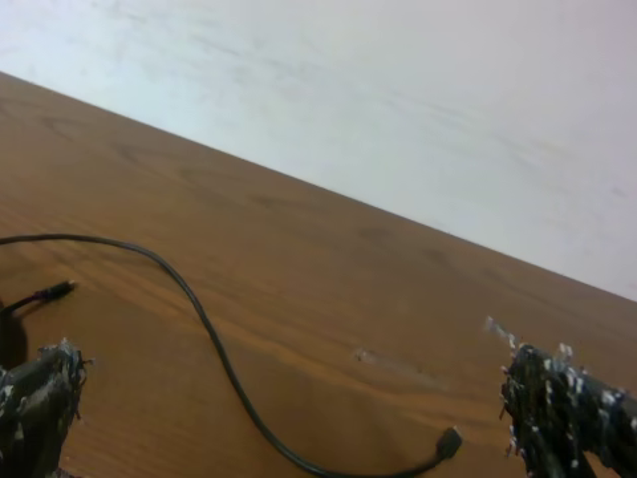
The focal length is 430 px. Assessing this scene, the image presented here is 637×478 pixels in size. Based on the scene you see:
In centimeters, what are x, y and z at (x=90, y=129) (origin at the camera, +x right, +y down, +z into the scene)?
(-30.9, -14.9, 55.9)

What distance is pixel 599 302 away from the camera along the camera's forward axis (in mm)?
581

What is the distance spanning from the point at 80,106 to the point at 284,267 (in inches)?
16.85

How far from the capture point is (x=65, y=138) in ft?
1.694

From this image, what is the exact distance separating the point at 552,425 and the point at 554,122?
55.0 centimetres

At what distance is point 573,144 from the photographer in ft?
1.800

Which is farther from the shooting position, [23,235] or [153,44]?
[153,44]

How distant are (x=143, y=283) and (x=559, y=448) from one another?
32.8cm

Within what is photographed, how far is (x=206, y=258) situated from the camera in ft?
1.322

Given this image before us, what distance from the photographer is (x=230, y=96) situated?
23.31 inches

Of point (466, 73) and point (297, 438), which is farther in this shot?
point (466, 73)

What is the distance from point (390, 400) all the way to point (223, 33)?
48.6cm

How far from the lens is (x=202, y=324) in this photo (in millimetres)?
331

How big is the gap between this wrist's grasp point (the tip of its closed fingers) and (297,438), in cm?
20.4

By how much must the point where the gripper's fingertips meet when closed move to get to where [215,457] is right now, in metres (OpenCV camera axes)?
(-0.052, 0.094, 0.153)

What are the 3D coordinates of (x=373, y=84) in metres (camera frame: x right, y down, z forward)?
(0.069, -0.197, 0.554)

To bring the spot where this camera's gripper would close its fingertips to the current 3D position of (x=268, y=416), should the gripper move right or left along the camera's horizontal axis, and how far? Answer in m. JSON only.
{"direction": "left", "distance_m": 0.025}

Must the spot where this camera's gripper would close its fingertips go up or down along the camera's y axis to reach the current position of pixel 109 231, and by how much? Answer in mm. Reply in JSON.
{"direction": "up", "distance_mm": 41}

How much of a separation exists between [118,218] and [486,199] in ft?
1.519

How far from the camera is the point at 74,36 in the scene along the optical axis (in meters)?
0.590

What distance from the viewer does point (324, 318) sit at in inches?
15.11

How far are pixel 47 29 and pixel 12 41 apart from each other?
70 millimetres

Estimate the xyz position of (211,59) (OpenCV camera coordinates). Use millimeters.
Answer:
(-146, -245, 573)

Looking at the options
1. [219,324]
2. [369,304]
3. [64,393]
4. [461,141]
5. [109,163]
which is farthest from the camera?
[461,141]

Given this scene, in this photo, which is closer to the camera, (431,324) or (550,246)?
(431,324)

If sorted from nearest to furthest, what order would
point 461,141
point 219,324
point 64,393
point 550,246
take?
1. point 64,393
2. point 219,324
3. point 461,141
4. point 550,246

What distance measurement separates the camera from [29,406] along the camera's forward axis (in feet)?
0.252
